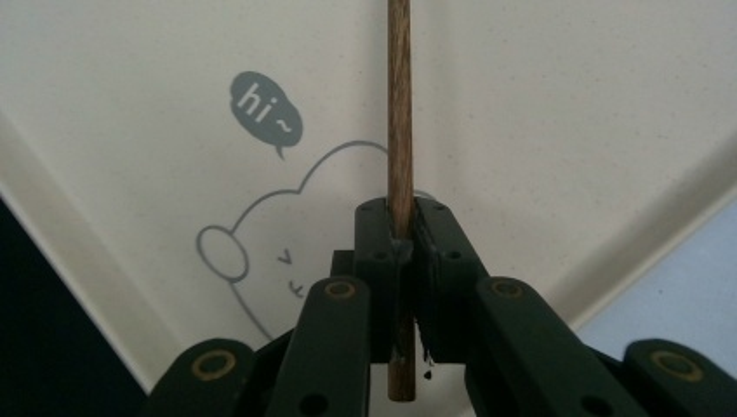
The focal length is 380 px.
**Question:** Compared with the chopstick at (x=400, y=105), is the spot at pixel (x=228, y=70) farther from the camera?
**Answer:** yes

